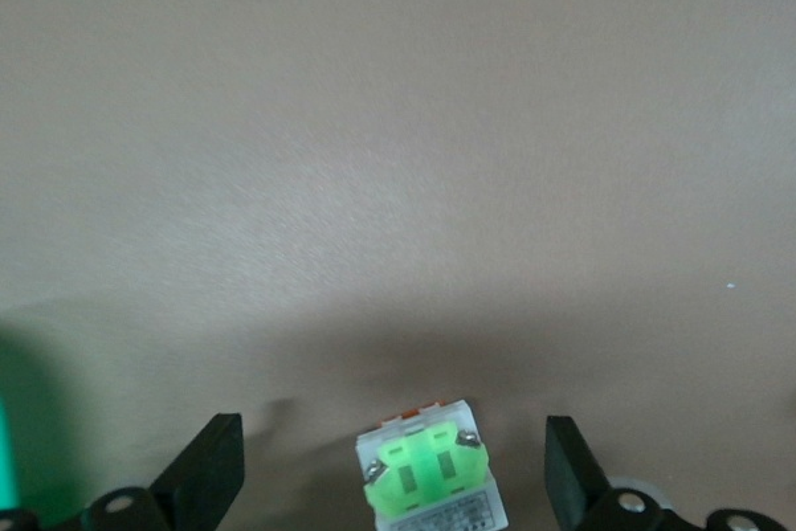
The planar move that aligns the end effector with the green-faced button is 12 mm to the right and 14 mm down.
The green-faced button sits 156 mm from the camera.
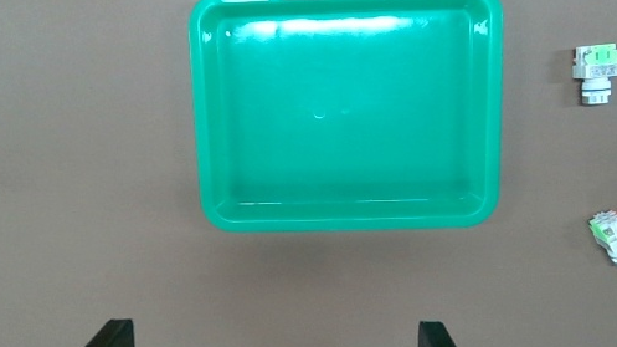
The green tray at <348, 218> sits 542 mm from the camera.
